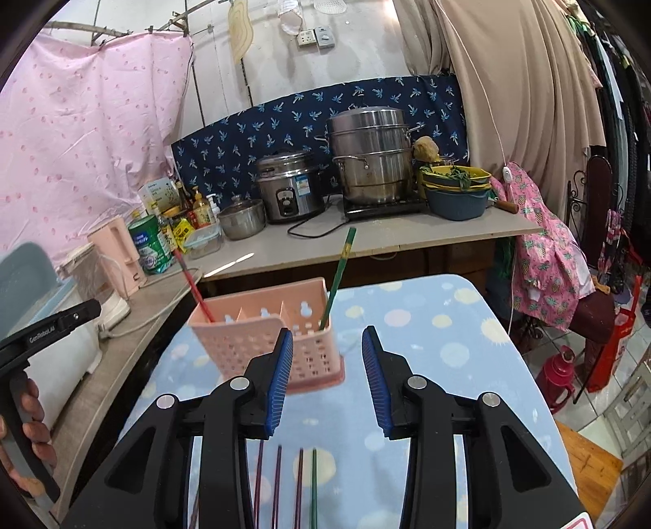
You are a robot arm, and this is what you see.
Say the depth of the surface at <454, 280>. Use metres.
0.499

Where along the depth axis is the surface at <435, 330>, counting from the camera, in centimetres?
38.9

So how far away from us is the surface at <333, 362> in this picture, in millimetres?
326

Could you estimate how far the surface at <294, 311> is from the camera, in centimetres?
34.7

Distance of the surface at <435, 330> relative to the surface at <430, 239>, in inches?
12.4

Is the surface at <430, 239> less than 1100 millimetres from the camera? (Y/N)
Y

